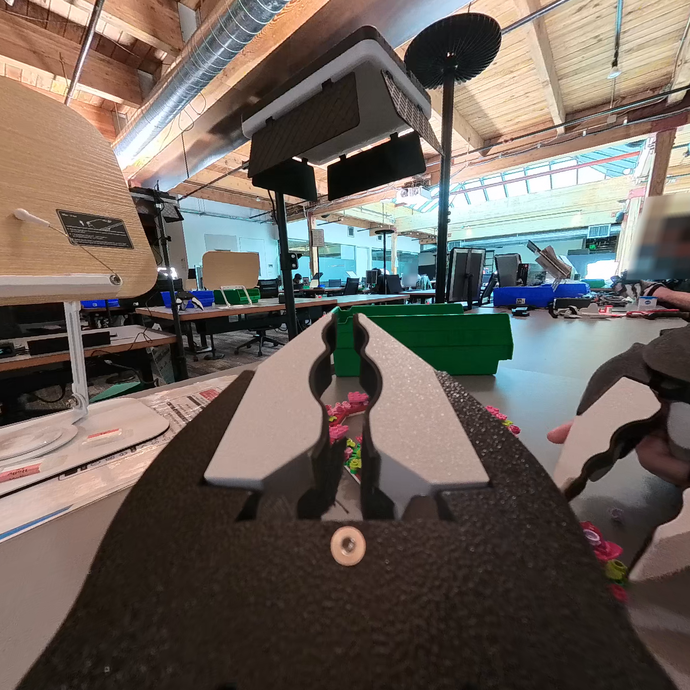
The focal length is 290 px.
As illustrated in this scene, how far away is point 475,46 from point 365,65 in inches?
53.78

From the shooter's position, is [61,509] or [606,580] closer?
[606,580]

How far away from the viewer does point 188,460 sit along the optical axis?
68mm

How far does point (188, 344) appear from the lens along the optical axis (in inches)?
167.91

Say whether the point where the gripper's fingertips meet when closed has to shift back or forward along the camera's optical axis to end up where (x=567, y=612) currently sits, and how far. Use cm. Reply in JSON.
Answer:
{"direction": "back", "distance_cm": 10.9}

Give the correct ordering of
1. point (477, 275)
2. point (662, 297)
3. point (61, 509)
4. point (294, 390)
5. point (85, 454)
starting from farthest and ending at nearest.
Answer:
1. point (477, 275)
2. point (662, 297)
3. point (85, 454)
4. point (61, 509)
5. point (294, 390)

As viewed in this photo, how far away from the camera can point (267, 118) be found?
463 mm

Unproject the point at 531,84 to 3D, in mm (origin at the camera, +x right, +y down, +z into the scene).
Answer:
(2534, -3536, 3937)

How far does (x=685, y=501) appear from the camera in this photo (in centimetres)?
13.8

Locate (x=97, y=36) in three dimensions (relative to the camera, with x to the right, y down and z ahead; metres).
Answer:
(-2.510, -3.137, 2.941)

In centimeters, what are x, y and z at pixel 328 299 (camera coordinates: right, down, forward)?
(-13.1, -36.1, 231.9)

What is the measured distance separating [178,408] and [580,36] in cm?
525.3

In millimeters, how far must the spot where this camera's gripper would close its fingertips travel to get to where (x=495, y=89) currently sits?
5637

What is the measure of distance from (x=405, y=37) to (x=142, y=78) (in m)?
3.427

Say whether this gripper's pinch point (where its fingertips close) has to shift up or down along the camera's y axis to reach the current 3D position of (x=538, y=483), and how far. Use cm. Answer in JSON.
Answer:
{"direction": "down", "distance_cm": 4.5}

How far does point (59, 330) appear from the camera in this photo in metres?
1.841

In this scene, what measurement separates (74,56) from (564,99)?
620.8 cm

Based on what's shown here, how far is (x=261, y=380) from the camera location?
9.1 centimetres

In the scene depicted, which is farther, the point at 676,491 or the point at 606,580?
the point at 676,491

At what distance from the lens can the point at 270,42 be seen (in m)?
2.402

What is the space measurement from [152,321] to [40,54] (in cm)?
332.5

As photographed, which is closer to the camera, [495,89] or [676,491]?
[676,491]

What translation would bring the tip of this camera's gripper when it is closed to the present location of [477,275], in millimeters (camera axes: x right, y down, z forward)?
(809, -410, 1617)

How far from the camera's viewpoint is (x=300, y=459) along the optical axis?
0.068 meters

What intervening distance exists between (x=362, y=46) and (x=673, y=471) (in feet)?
1.674

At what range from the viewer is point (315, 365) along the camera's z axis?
0.322 feet

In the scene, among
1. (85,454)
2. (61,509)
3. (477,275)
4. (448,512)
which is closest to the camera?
(448,512)
